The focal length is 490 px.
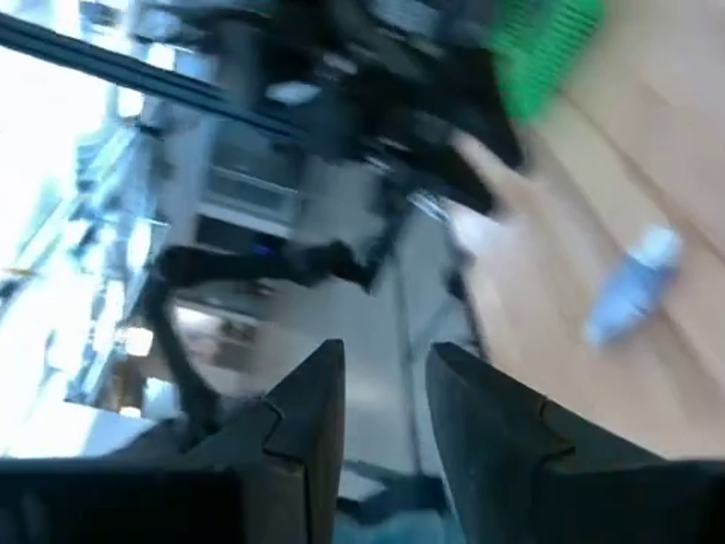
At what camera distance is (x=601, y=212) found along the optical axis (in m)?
0.416

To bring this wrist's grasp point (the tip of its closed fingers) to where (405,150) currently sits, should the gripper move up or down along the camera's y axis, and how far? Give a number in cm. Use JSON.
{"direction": "up", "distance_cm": 10.3}

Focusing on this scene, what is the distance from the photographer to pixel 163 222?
14.510 feet

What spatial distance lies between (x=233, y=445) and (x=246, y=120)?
74.3 centimetres

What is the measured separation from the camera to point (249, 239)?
467.6 cm

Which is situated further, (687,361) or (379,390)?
(379,390)

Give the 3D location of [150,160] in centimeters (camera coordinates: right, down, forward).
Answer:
(-189.9, -99.2, 426.2)

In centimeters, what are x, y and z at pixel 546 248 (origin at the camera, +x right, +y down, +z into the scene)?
(17.4, -2.2, 47.5)

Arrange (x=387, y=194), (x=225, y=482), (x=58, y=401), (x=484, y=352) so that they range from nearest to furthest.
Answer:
(x=225, y=482)
(x=387, y=194)
(x=484, y=352)
(x=58, y=401)

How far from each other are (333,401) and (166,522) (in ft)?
0.139

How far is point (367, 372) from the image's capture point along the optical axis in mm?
2976

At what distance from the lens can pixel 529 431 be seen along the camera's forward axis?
6.5cm

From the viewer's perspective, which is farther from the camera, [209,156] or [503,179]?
[209,156]

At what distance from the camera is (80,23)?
3550 mm

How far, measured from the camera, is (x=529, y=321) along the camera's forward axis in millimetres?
468

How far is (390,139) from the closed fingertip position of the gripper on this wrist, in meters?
0.249

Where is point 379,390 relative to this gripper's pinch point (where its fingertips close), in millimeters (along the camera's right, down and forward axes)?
(89, 647, 2641)

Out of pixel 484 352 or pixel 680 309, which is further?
pixel 484 352

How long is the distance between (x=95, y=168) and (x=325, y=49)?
431.3 cm

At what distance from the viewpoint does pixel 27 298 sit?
3504mm

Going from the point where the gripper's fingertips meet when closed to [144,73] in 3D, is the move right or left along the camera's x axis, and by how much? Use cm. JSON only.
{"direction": "left", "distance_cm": 32.6}

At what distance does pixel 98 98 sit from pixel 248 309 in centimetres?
220.9

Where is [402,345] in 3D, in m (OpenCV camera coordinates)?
(0.215, 0.402, 2.698)

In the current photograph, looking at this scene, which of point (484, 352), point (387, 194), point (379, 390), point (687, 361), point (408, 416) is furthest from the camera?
point (379, 390)

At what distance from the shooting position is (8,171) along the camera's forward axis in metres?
3.330

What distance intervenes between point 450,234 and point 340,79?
423 mm
